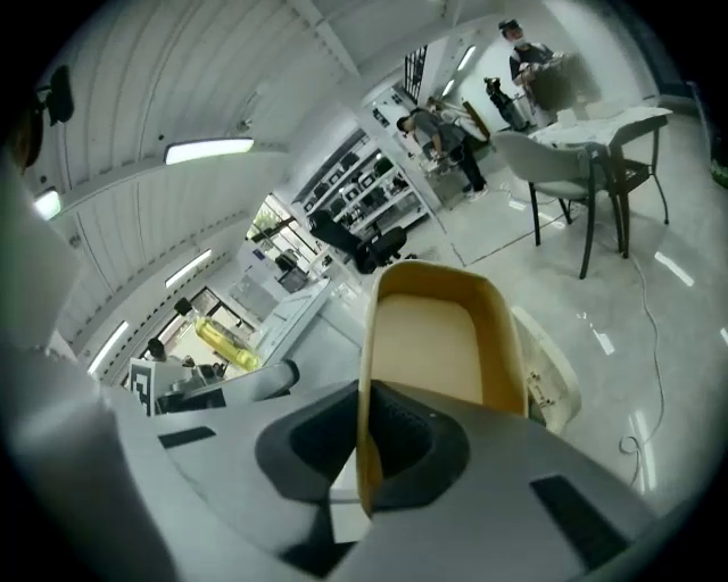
- larger camera distance point x=378, y=266 or point x=262, y=317: point x=262, y=317
- closest to lens, point x=214, y=291 or point x=320, y=213: point x=320, y=213
- point-to-point distance point x=378, y=266–point x=435, y=213: 199 cm
- distance from camera to point x=215, y=299: 398 cm
- point x=435, y=213 camera distance: 271 cm
